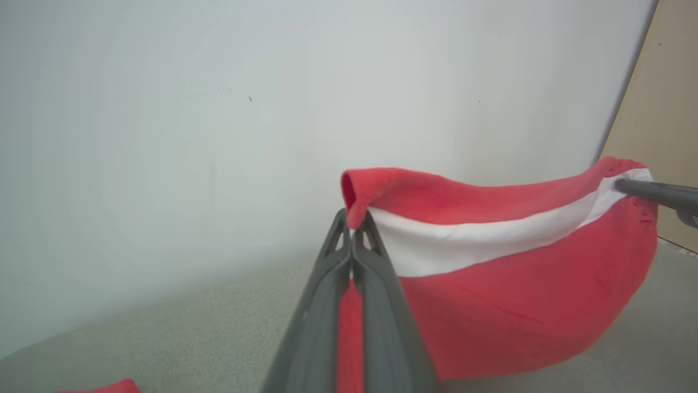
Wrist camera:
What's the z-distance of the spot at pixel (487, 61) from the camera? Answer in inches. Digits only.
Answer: 27
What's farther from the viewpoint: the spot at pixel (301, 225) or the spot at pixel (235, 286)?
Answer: spot at pixel (301, 225)
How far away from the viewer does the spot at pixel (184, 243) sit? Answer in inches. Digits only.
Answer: 20
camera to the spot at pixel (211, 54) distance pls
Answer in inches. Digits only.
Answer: 17
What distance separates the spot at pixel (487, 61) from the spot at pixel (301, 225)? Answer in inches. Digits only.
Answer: 26
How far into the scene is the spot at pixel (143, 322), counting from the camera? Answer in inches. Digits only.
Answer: 14
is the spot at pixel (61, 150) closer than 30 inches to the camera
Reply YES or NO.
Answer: YES
